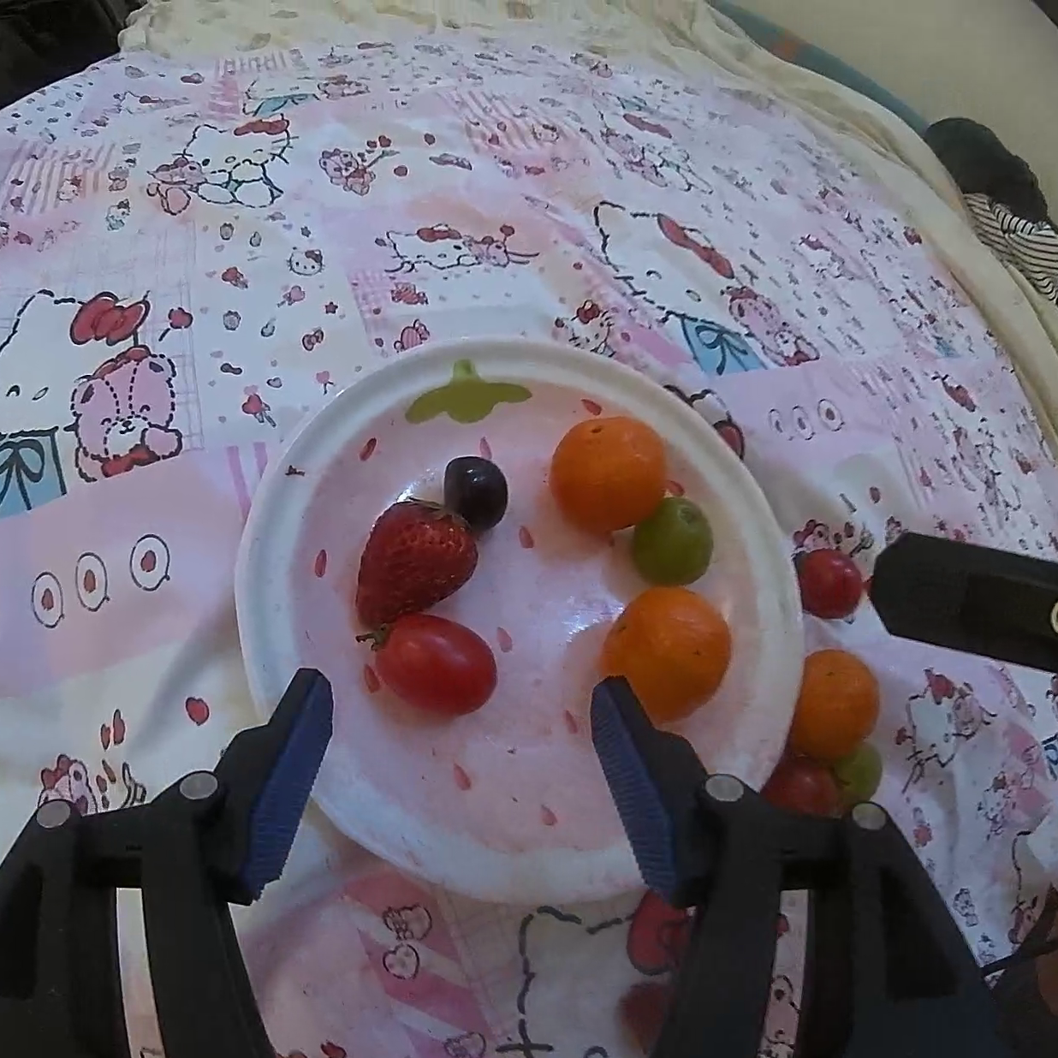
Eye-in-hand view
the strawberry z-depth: 15.5 centimeters
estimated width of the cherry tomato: 3.5 centimeters
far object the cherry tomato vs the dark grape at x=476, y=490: The dark grape
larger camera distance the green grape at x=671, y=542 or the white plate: The green grape
